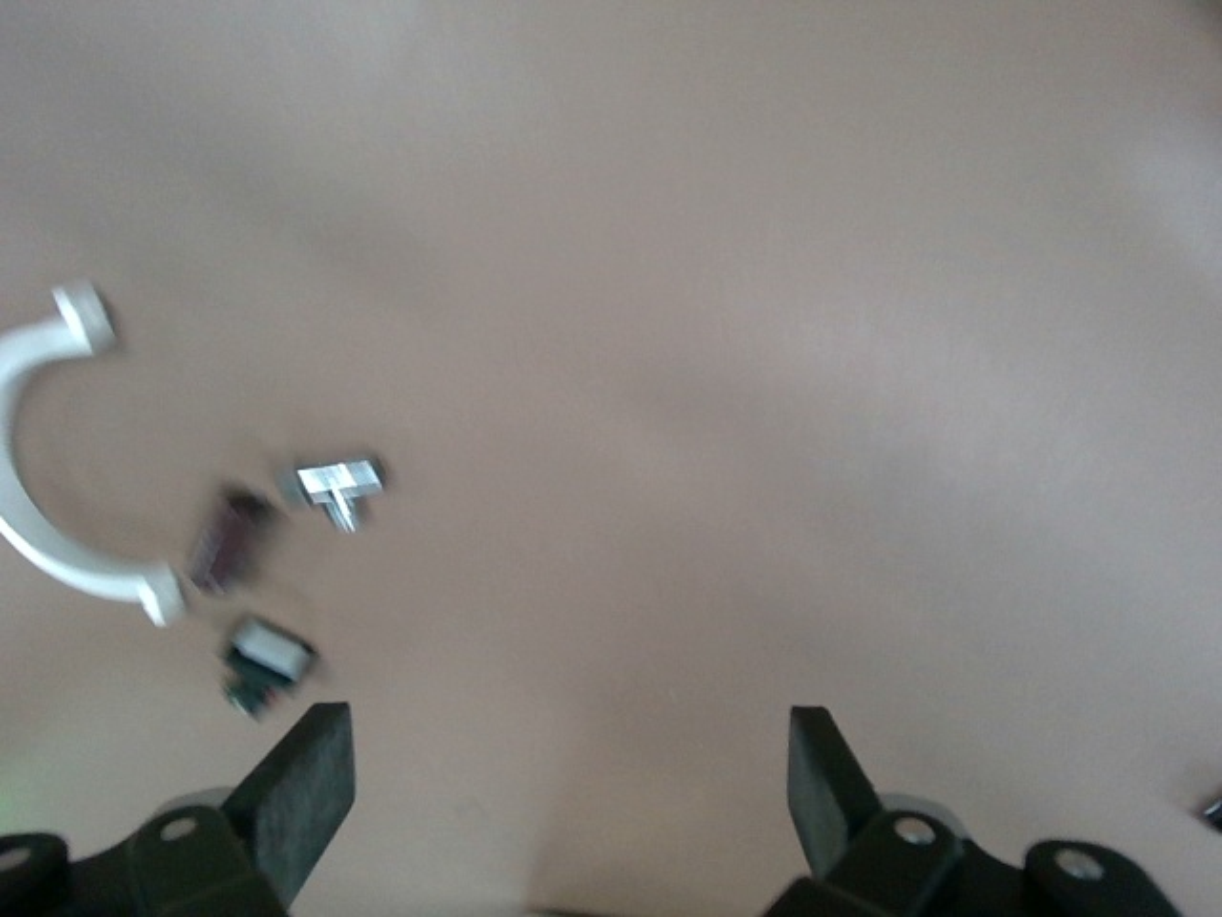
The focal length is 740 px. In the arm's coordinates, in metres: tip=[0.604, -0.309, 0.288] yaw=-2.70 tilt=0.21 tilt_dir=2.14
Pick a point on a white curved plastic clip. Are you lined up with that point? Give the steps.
White curved plastic clip: at (83, 333)
Where the gripper would land: (585, 425)
Error right in the picture ~ -0.272 m
Error up in the picture ~ 0.066 m
Picture right, in the arm's axes = (cos(yaw), sin(yaw)) = (cos(-2.70), sin(-2.70)) = (-0.904, -0.427)
Picture up, in the arm's axes = (-sin(yaw), cos(yaw)) = (0.427, -0.904)
Move = error right * picture right + error up * picture up = -0.272 * (-0.904, -0.427) + 0.066 * (0.427, -0.904) = (0.274, 0.056) m
Goal = tip + move = (0.604, -0.309) + (0.274, 0.056) = (0.878, -0.253) m
Length of the move = sqrt(0.274**2 + 0.056**2) = 0.280 m
Lined up (within 0.02 m)? 0.280 >= 0.02, so no
